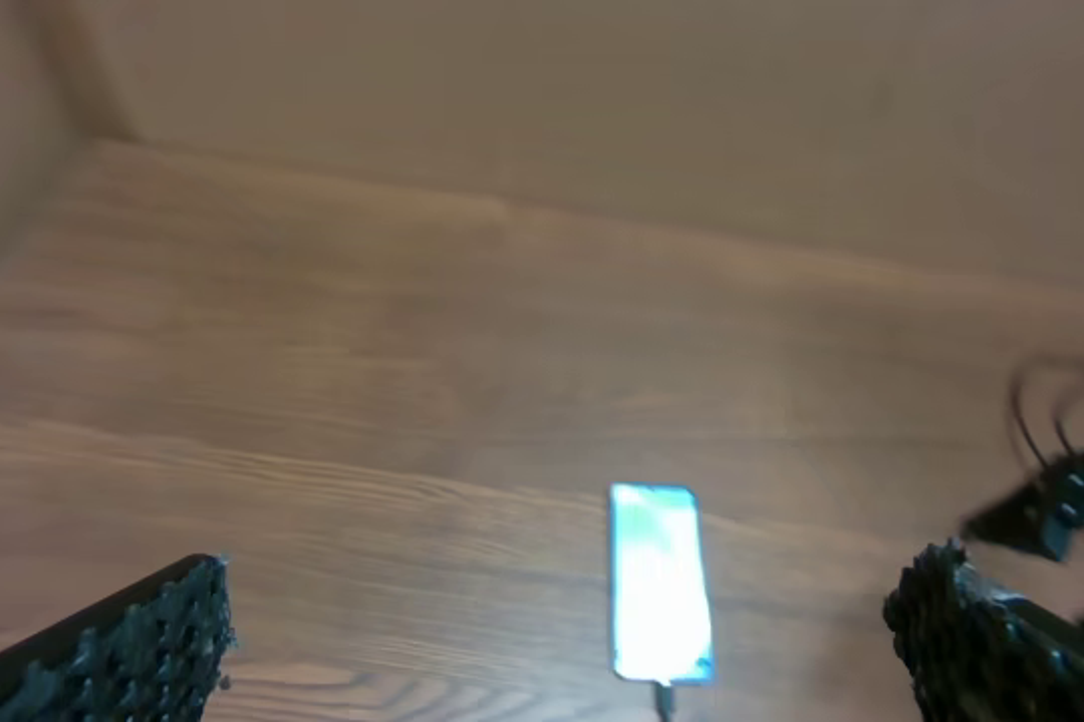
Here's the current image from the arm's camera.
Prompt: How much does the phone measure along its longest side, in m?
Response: 0.161 m.

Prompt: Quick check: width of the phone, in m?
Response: 0.076 m.

